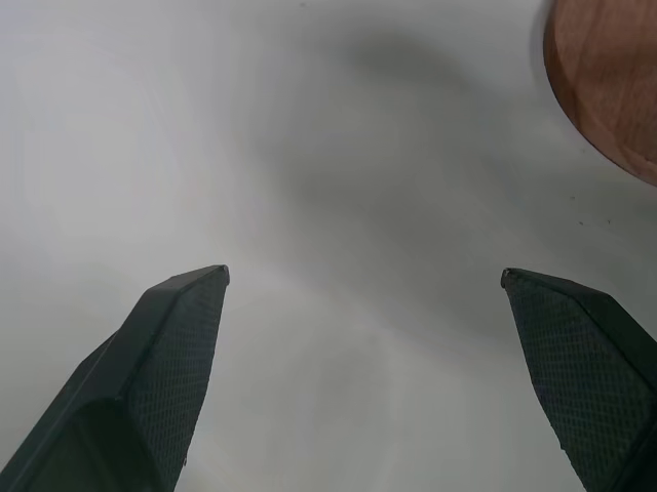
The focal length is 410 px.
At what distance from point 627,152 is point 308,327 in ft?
0.490

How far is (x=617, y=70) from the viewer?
173 mm

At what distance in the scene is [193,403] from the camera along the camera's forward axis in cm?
7.7

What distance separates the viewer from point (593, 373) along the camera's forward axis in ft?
0.224

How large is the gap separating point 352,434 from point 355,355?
0.027m

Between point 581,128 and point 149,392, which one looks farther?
point 581,128

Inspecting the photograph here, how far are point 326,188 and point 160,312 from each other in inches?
4.14

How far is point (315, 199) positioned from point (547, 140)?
105 millimetres

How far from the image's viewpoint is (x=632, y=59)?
175mm

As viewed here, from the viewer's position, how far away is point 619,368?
0.062m

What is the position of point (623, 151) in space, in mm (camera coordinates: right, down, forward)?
(123, -40, 166)

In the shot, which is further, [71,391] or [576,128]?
[576,128]

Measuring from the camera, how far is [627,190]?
169mm

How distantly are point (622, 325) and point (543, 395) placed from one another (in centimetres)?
2.4

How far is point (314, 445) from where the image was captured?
0.136 m

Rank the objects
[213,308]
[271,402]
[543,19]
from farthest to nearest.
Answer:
[543,19] > [271,402] > [213,308]

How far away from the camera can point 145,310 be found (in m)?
0.071

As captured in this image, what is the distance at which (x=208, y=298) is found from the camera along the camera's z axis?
88 mm

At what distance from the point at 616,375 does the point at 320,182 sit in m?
0.123

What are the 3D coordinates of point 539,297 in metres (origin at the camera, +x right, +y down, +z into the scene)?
(0.045, 0.011, 0.085)

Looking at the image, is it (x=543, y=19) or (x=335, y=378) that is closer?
(x=335, y=378)

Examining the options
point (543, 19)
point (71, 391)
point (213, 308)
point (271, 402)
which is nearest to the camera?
point (71, 391)

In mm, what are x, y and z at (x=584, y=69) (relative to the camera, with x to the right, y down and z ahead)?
(111, -78, 174)
